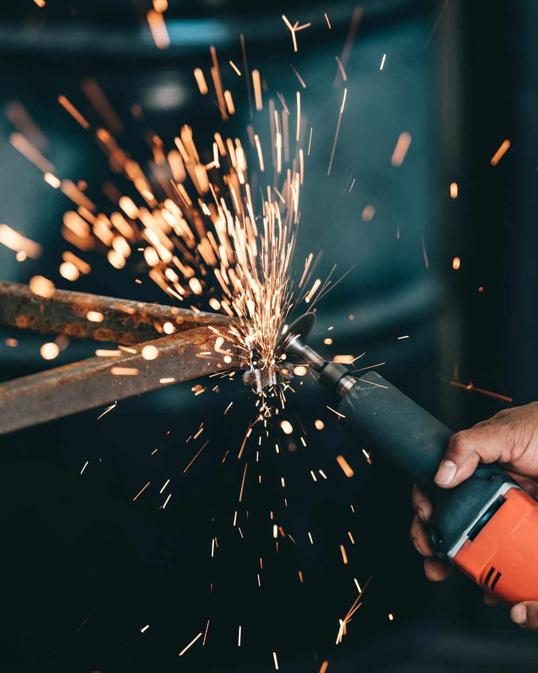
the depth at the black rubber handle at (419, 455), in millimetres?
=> About 829 mm from the camera.
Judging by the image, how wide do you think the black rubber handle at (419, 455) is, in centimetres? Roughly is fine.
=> About 5 cm across.
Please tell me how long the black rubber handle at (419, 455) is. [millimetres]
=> I'd put the black rubber handle at (419, 455) at 149 mm.
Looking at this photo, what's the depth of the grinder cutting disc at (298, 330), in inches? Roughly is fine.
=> Roughly 35 in from the viewpoint.
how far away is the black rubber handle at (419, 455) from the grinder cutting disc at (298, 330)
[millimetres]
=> Estimated: 151 mm.
